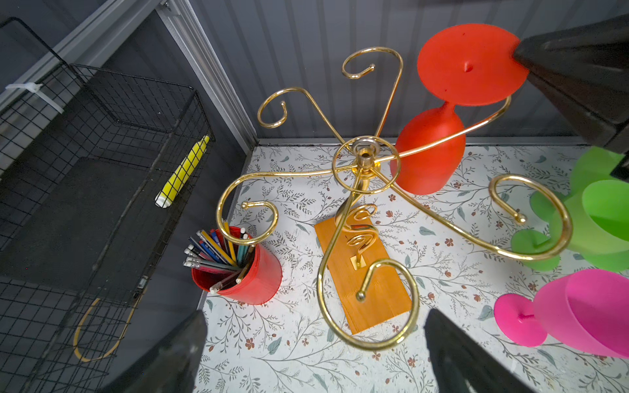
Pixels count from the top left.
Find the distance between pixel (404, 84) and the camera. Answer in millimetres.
approximately 490 mm
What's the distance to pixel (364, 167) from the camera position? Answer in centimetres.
approximately 18.6 cm
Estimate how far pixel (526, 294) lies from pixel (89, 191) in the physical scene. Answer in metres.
approximately 0.682 m
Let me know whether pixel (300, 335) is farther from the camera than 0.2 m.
yes
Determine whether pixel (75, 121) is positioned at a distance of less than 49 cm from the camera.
yes
